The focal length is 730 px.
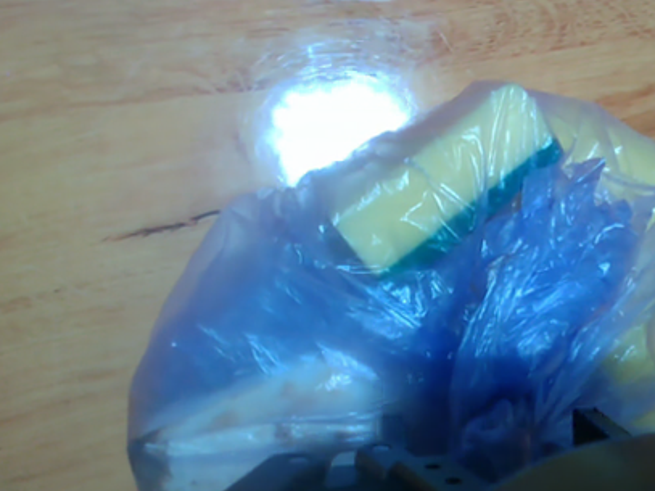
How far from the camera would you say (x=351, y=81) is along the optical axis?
326 mm

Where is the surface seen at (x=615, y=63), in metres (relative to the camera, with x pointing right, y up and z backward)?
(0.128, 0.081, -0.320)

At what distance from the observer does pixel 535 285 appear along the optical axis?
0.19m

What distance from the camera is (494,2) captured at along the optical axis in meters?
0.32

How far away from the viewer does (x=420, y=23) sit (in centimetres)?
32.4

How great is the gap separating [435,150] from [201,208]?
0.15 metres

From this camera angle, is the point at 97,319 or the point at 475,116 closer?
the point at 475,116

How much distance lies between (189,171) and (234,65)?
0.05 meters

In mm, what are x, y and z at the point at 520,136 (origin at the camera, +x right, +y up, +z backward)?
(55, 31, -204)

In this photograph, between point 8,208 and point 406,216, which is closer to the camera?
point 406,216

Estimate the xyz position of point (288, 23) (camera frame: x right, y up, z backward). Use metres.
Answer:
(-0.017, 0.099, -0.328)

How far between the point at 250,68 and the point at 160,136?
0.165 ft

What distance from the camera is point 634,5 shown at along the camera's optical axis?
0.32 meters

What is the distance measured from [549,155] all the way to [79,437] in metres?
0.24

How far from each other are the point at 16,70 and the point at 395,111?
0.17 m

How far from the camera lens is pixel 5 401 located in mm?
335

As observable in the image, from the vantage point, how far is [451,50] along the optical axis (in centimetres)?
32.4

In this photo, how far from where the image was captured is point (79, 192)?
0.33 metres

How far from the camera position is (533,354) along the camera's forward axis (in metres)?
0.19

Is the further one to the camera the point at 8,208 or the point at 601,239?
the point at 8,208

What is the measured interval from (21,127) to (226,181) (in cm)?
9.4
